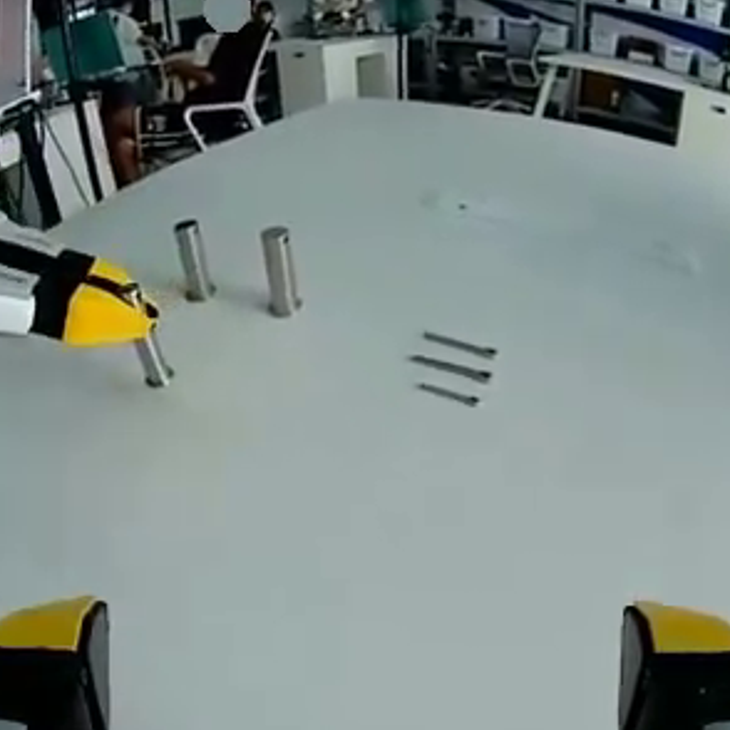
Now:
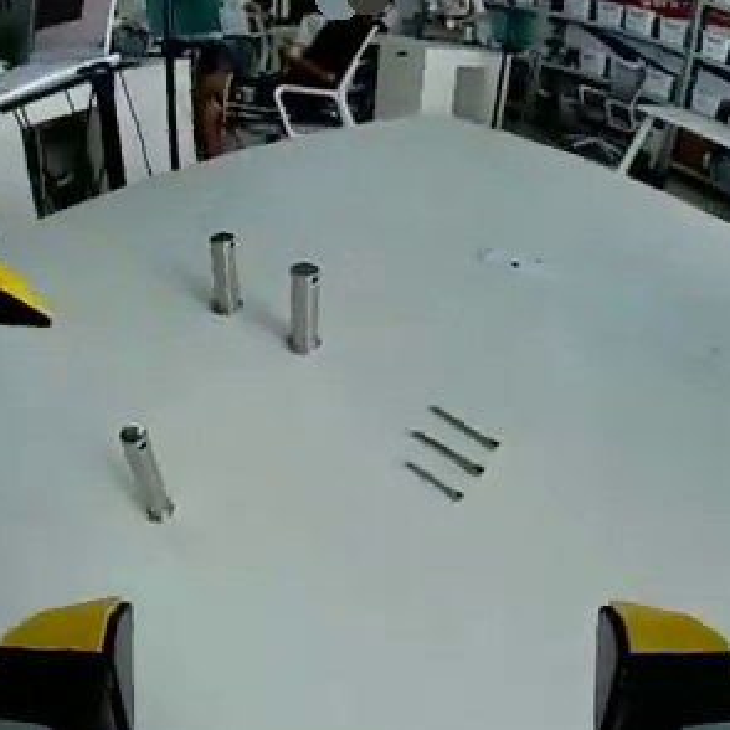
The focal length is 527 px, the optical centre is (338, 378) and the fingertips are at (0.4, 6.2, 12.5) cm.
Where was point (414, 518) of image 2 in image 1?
[433, 429]
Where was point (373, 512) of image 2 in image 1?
[398, 432]
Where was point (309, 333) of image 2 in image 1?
[288, 296]
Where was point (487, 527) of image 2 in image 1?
[503, 430]
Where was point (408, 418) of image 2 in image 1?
[405, 346]
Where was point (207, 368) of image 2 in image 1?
[199, 346]
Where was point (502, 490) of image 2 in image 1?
[509, 393]
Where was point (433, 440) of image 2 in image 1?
[434, 360]
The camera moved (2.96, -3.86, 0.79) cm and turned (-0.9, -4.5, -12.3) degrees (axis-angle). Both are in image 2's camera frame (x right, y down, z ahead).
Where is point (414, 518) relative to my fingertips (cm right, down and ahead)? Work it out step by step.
Match in image 1: (433, 429)
Lens distortion: small
With the camera's turn undone = (433, 429) rotated by (0.9, 4.5, 12.3) degrees = (463, 445)
Disparity in y = 445 − 518 = -73 px
Pixels from centre = 445 − 378 = 67 px
Depth = (focal length × move down − pixels from centre × move ahead) / disparity = (527 × (-3.86) − 67 × 0.79) / (-73) = (-2034.22 − 52.93) / (-73) = -2087.15 / (-73) = 28.6 cm
Right of the camera ≈ 4.2 cm
Down from the camera ≈ 7.8 cm
Offset = (right, down, depth) − fingertips = (4.2, 7.8, 28.6) − (0.4, 6.2, 12.5) = (3.8, 1.6, 16.1) cm
Between the fingers? no
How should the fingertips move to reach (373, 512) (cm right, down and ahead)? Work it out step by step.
Match in image 1: (398, 432)
Lens distortion: small
With the camera's turn undone = (398, 432) rotated by (0.9, 4.5, 12.3) degrees = (428, 440)
Disparity in y = 440 − 512 = -72 px
Pixels from centre = 440 − 378 = 62 px
Depth = (focal length × move down − pixels from centre × move ahead) / disparity = (527 × (-3.86) − 62 × 0.79) / (-72) = (-2034.22 − 48.98) / (-72) = -2083.2 / (-72) = 28.9 cm
Right of the camera ≈ 2.0 cm
Down from the camera ≈ 7.5 cm
Offset = (right, down, depth) − fingertips = (2.0, 7.5, 28.9) − (0.4, 6.2, 12.5) = (1.6, 1.3, 16.4) cm
Between the fingers? no
